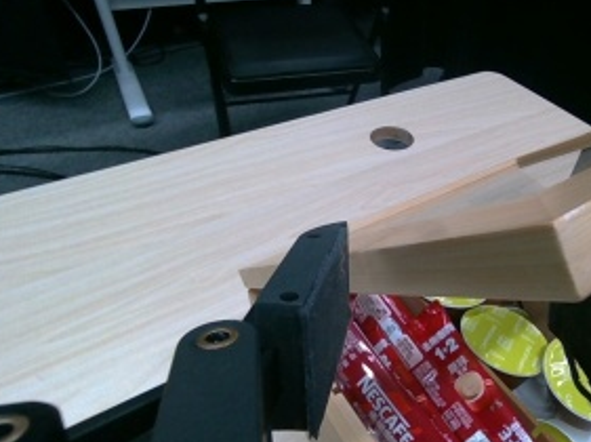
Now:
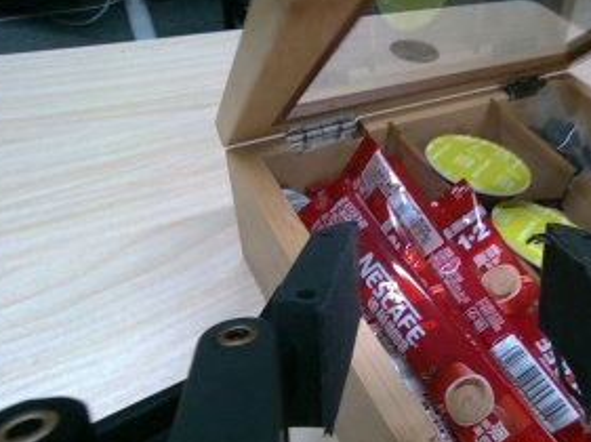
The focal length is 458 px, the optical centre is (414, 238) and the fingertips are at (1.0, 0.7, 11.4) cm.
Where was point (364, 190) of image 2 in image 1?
[359, 312]
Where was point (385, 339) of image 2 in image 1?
[384, 441]
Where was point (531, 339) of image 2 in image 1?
[494, 432]
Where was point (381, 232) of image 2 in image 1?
[375, 353]
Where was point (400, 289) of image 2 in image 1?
[392, 402]
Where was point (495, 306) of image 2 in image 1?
[465, 407]
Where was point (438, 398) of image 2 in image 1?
out of view
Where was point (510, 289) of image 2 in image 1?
[476, 391]
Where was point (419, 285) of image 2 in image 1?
[407, 396]
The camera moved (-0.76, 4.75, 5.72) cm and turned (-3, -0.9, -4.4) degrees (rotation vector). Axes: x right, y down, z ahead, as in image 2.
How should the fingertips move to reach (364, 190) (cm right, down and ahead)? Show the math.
Match in image 1: (359, 312)
Lens distortion: small
Without the rotation = (359, 312) rotated by (3, 0.9, 4.4) degrees = (362, 283)
Shift in y = 283 - 190 = 93 px
Pixels from centre = 283 - 238 = 45 px
Depth = (focal length * move down - pixels from centre * move ahead) / shift = (458 * 4.75 - 45 * 5.72) / 93 = (2175.5 - 257.4) / 93 = 1918.1 / 93 = 20.6 cm
Right of the camera = (x - centre x) * depth / focal length = (364 - 414) * 20.6 / 458 = -2.2 cm
Down from the camera = (y - centre y) * depth / focal length = (190 - 238) * 20.6 / 458 = -2.2 cm
Offset = (right, down, depth) - fingertips = (-2.2, -2.2, 20.6) - (1.0, 0.7, 11.4) = (-3.2, -2.9, 9.2) cm
Is that point where the fingertips would close? no
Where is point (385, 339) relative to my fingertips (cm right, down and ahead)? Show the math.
Match in image 1: (384, 441)
Lens distortion: small
Without the rotation = (384, 441) rotated by (3, 0.9, 4.4) degrees = (378, 410)
Shift in y = 410 - 339 = 71 px
Pixels from centre = 410 - 238 = 172 px
Depth = (focal length * move down - pixels from centre * move ahead) / shift = (458 * 4.75 - 172 * 5.72) / 71 = (2175.5 - 983.84) / 71 = 1191.66 / 71 = 16.8 cm
Right of the camera = (x - centre x) * depth / focal length = (385 - 414) * 16.8 / 458 = -1.1 cm
Down from the camera = (y - centre y) * depth / focal length = (339 - 238) * 16.8 / 458 = 3.7 cm
Offset = (right, down, depth) - fingertips = (-1.1, 3.7, 16.8) - (1.0, 0.7, 11.4) = (-2.1, 3.0, 5.4) cm
Is that point where the fingertips would close? no
